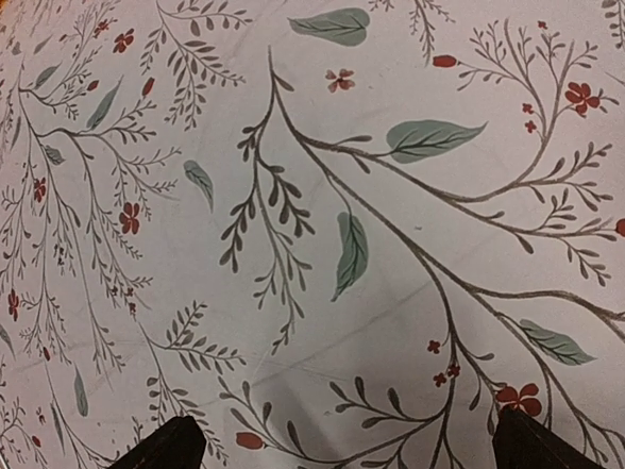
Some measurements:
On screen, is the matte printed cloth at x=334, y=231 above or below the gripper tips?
The matte printed cloth at x=334, y=231 appears above the gripper tips in the image.
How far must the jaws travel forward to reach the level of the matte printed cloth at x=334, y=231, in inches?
The matte printed cloth at x=334, y=231: 1.8 inches.
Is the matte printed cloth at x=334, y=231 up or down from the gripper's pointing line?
It's up.
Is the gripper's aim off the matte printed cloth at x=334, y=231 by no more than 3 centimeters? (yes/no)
no
